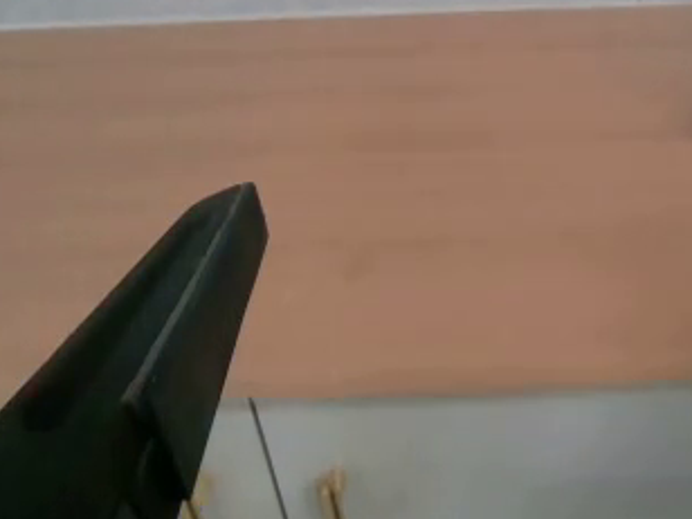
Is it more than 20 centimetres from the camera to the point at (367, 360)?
yes

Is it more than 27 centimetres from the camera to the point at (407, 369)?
yes

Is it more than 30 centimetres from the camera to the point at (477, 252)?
yes

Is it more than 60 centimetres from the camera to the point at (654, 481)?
no

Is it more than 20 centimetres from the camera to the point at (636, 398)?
yes

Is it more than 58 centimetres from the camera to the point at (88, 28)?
yes

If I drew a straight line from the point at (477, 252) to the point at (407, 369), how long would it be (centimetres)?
Best guess: 10.4 centimetres.

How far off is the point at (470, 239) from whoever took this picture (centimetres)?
The depth is 45.2 centimetres.

